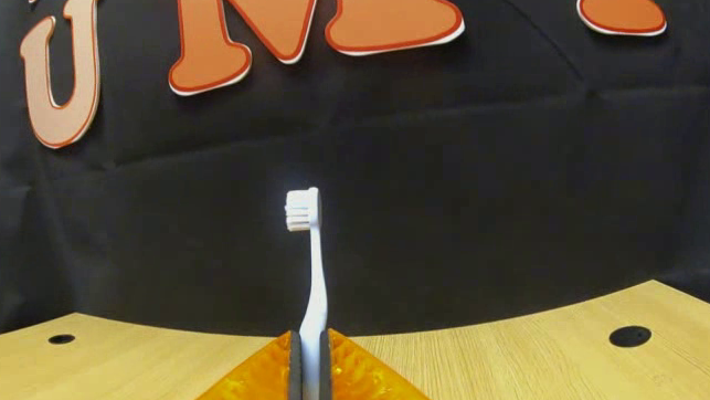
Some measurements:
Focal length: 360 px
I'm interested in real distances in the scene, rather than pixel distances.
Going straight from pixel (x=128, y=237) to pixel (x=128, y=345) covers 197mm.
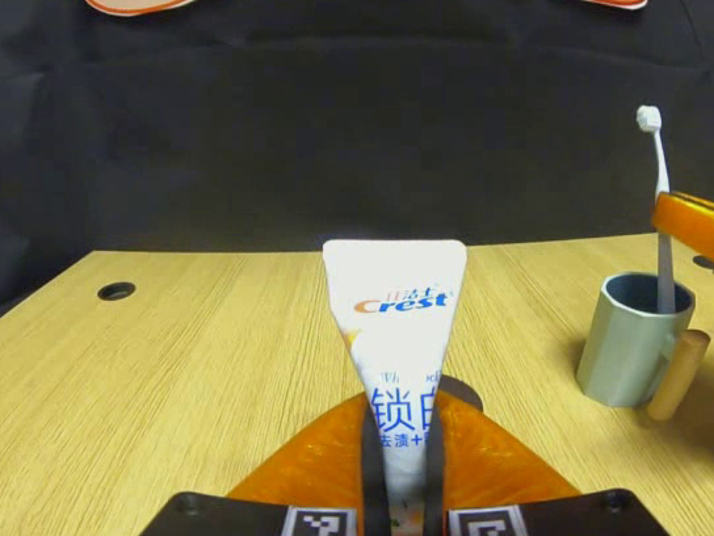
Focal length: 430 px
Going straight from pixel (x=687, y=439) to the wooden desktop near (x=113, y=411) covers 479mm.
